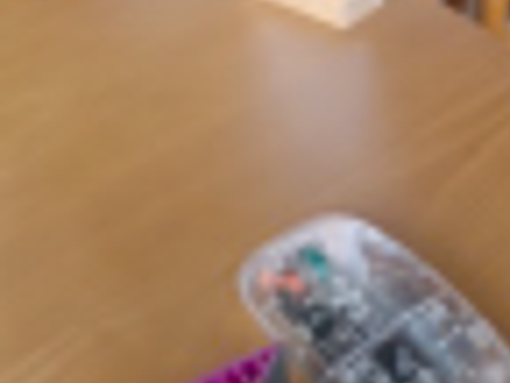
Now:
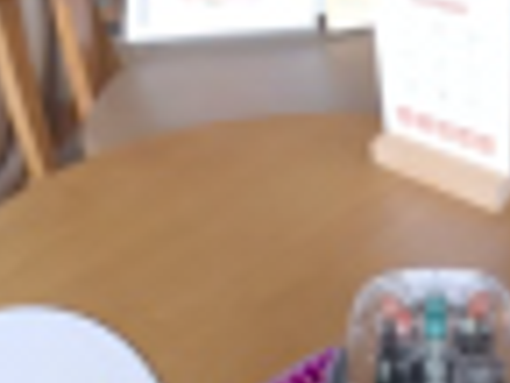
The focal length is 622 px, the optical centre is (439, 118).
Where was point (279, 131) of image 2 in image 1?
out of view
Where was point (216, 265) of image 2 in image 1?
[64, 70]
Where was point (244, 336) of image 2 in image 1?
[67, 126]
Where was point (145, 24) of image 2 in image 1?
out of view
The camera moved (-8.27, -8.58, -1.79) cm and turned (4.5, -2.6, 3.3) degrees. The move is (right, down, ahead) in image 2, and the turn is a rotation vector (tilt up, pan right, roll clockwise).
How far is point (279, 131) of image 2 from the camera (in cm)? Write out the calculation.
Same point in image 1: out of view, so can't triangulate
Depth by eye ≈ 50.8 cm
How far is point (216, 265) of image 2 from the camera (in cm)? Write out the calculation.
Same point in image 1: (64, 70)
Lens distortion: too large to triangulate
Depth by eye ≈ 38.0 cm
